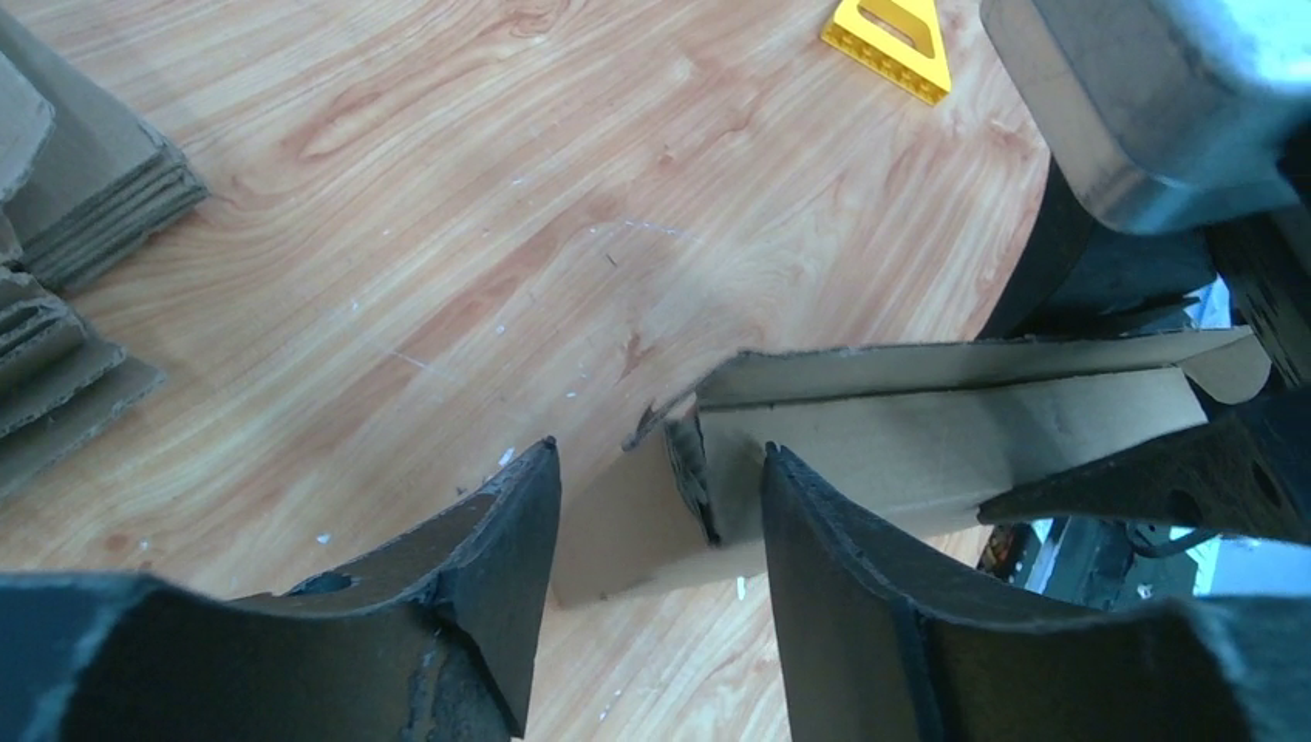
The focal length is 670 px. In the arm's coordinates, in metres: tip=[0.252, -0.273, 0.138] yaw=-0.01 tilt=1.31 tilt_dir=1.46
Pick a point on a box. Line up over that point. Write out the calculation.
Box: at (926, 425)
Spot straight below the gripper: (644, 467)
Error right in the picture ~ 0.074 m
Error up in the picture ~ 0.016 m
Picture right, in the arm's axes = (cos(yaw), sin(yaw)) = (cos(-0.01), sin(-0.01)) = (1.000, -0.010)
Picture up, in the arm's axes = (-sin(yaw), cos(yaw)) = (0.010, 1.000)
Move = error right * picture right + error up * picture up = 0.074 * (1.000, -0.010) + 0.016 * (0.010, 1.000) = (0.074, 0.015) m
Target = tip + move = (0.252, -0.273) + (0.074, 0.015) = (0.326, -0.258) m
Length of the move = sqrt(0.074**2 + 0.015**2) = 0.076 m
Already lined up (within 0.02 m)? 0.076 >= 0.02, so no
